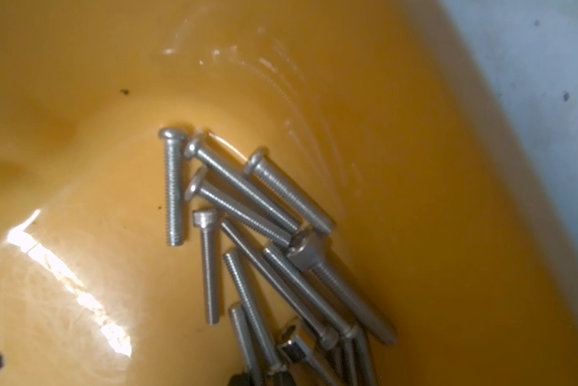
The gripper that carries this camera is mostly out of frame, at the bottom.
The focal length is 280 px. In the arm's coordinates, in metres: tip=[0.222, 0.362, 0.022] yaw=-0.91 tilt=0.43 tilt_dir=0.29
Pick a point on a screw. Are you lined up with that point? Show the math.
Screw: at (259, 166)
Where the gripper would land: (256, 385)
Gap right in the picture: about 0.000 m
Gap up in the picture: about 0.067 m
Picture right, in the arm's axes = (cos(yaw), sin(yaw)) = (cos(-0.91), sin(-0.91)) = (0.614, -0.790)
Picture up, in the arm's axes = (-sin(yaw), cos(yaw)) = (0.790, 0.614)
Move = gap right * picture right + gap up * picture up = 0.000 * (0.614, -0.790) + 0.067 * (0.790, 0.614) = (0.053, 0.041) m
New position = tip + move = (0.222, 0.362) + (0.053, 0.041) = (0.275, 0.403) m
Length of the move = sqrt(0.053^2 + 0.041^2) = 0.067 m
Lined up (within 0.02 m)? 0.067 >= 0.02, so no
